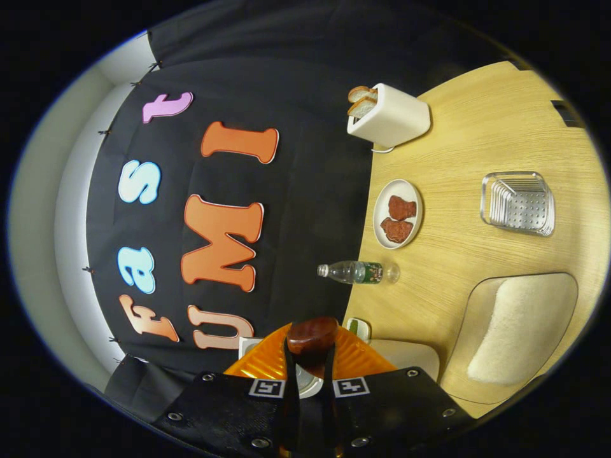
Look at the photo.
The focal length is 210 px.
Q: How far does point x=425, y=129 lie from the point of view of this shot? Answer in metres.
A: 0.377
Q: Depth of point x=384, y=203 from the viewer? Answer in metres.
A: 0.589
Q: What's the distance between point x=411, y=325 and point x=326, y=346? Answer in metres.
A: 0.439
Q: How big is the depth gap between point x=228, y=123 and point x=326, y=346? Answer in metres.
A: 0.565
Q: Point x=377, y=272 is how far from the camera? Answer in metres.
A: 0.465
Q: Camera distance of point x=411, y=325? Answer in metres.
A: 0.397
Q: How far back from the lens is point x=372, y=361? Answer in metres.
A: 0.078
